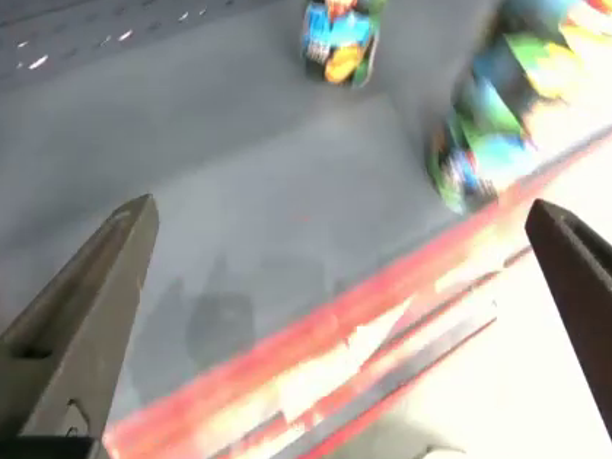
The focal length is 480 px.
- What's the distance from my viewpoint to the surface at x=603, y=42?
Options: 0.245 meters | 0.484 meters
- 0.245 meters
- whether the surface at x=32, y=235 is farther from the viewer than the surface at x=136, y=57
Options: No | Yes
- No
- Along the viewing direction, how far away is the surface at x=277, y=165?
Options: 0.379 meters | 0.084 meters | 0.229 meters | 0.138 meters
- 0.379 meters
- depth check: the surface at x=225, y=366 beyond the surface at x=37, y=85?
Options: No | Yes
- No
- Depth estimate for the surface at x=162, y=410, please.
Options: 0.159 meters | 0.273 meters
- 0.273 meters
